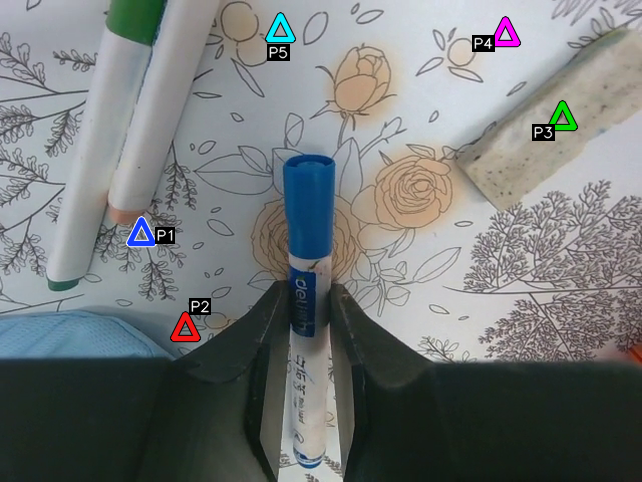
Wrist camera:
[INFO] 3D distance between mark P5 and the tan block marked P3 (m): 0.08
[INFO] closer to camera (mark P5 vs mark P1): mark P5
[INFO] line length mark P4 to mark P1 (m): 0.13
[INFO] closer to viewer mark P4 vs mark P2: mark P4
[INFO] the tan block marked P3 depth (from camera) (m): 0.11
